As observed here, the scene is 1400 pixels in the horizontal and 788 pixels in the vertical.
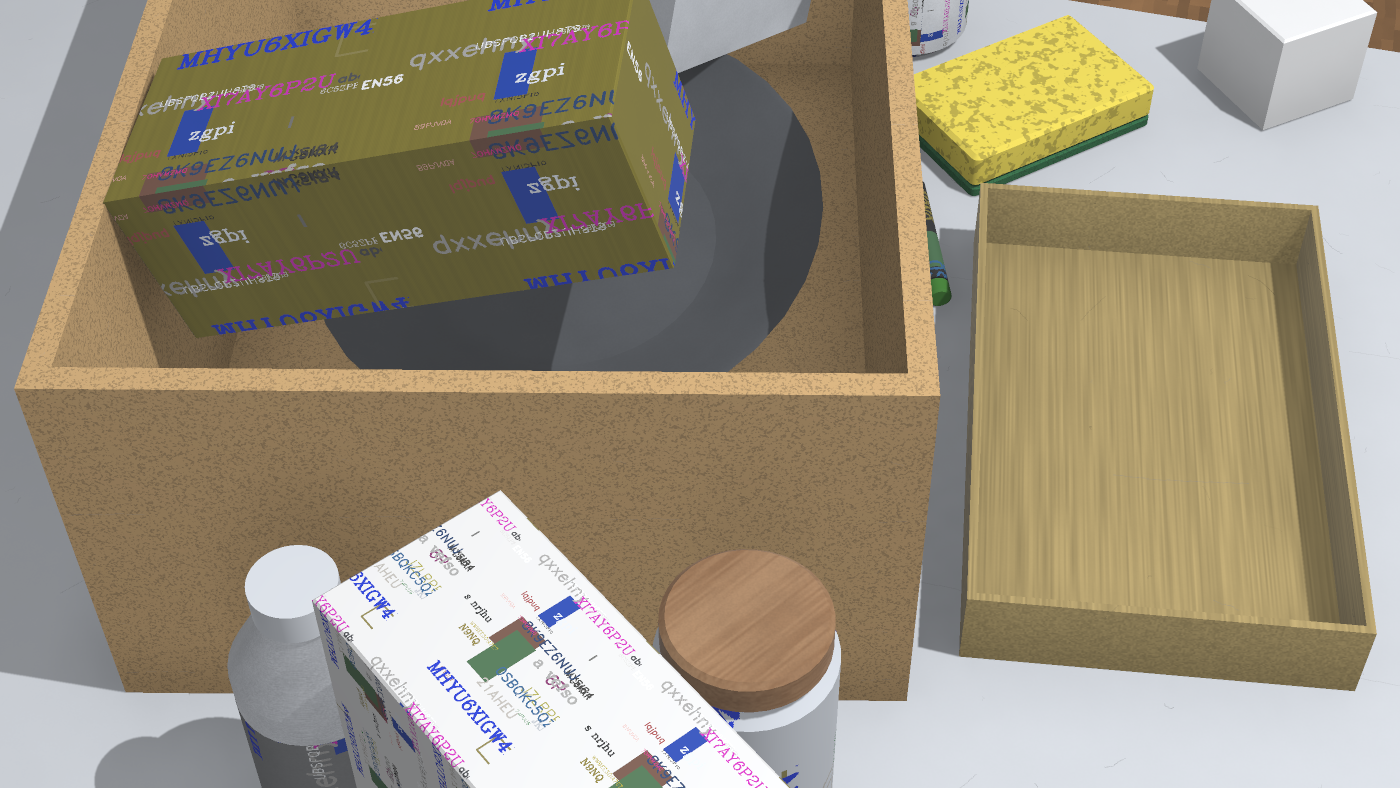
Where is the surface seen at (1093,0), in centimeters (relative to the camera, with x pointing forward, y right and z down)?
(227.5, 43.7, -43.7)

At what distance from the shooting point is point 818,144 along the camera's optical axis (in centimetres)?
100.5

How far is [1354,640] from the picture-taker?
76.2 cm

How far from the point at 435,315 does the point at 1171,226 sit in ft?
1.109

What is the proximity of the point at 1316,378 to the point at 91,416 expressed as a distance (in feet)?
1.668

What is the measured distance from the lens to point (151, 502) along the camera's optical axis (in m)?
0.706

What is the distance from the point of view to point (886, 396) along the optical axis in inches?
25.99

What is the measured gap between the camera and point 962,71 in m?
1.008

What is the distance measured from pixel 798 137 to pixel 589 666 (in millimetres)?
369

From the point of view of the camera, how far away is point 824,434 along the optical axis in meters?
0.674

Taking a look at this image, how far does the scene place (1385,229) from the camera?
963 millimetres

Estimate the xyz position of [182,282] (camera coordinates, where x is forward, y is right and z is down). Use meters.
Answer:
(0.754, -0.190, -0.041)

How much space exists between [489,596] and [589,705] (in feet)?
0.151

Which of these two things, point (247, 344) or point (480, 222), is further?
point (247, 344)

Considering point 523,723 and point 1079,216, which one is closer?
point 523,723

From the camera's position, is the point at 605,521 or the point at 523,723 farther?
the point at 605,521

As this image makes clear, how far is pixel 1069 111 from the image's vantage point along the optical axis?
38.82 inches
